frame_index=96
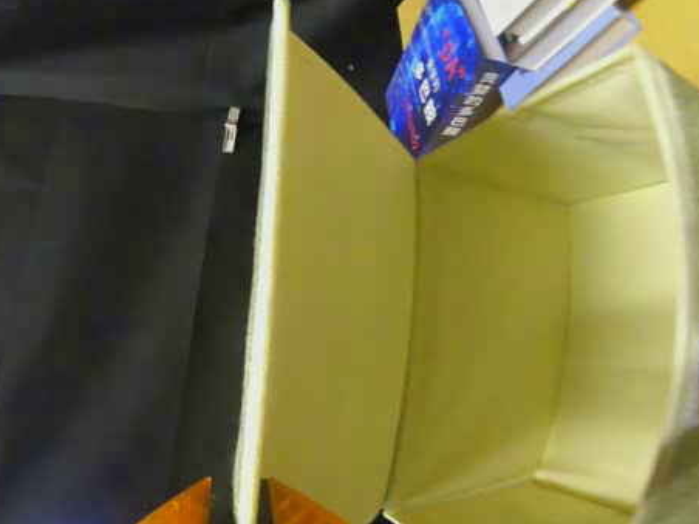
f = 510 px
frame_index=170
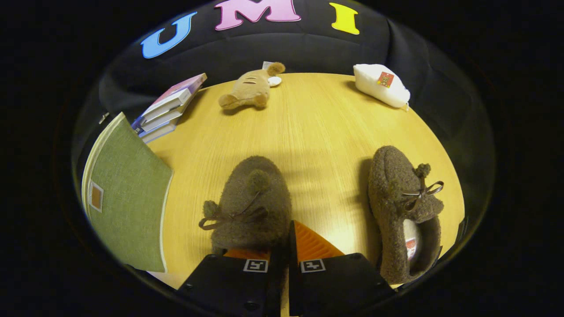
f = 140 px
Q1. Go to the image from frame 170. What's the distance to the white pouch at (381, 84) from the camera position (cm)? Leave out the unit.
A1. 25.3

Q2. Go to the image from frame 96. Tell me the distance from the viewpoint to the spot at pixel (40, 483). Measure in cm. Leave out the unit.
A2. 81.8

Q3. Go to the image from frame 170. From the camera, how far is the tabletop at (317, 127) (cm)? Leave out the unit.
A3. 27.1

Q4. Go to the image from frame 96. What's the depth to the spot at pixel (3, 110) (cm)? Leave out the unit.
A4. 88.4

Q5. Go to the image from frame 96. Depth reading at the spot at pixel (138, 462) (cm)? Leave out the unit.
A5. 90.6

